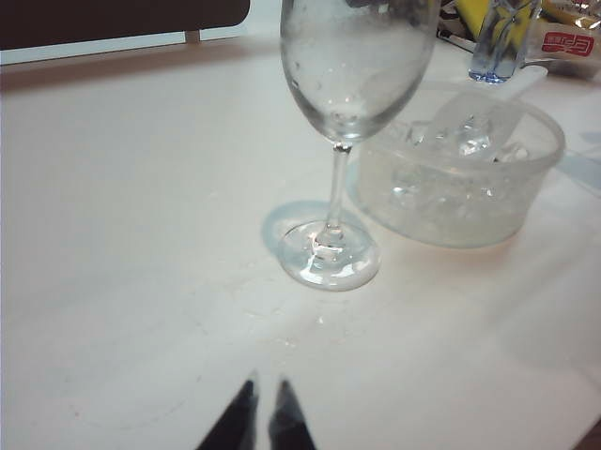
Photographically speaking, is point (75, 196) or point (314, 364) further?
point (75, 196)

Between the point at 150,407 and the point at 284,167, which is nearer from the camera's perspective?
the point at 150,407

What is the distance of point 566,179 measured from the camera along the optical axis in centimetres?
41.8

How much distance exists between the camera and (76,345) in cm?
23.6

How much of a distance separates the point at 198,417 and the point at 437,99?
330mm

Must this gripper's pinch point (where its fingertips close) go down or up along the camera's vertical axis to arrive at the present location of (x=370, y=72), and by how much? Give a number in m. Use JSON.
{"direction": "up", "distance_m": 0.111}

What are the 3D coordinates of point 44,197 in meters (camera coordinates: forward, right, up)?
(0.341, -0.210, 0.023)

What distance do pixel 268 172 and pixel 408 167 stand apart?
140 millimetres

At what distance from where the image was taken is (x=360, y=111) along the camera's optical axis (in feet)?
0.703

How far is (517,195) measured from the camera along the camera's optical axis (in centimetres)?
31.1

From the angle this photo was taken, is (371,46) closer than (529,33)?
Yes

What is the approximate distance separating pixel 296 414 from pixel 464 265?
0.545 feet

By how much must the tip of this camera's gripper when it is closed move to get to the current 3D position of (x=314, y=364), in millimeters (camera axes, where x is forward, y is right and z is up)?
(142, 12, -39)

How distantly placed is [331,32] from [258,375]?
0.578ft

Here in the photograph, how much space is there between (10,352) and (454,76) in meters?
0.633

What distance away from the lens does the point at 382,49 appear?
0.199 meters

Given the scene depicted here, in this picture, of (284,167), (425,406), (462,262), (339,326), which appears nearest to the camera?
(425,406)

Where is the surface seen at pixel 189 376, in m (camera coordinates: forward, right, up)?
(0.226, -0.063, -0.079)

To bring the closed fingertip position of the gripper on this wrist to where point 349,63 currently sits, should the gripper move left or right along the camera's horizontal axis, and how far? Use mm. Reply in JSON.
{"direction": "right", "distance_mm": 29}

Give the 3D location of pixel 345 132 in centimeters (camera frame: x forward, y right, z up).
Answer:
(22.5, 1.9, 5.0)

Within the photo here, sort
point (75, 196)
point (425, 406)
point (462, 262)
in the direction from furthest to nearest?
point (75, 196), point (462, 262), point (425, 406)

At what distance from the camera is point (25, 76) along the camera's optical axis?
533mm

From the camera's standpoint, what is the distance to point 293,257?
0.992ft

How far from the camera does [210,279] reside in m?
0.281

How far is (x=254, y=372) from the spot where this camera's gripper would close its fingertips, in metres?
0.143

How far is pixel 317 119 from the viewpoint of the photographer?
8.86 inches

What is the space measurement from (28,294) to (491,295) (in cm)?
29.5
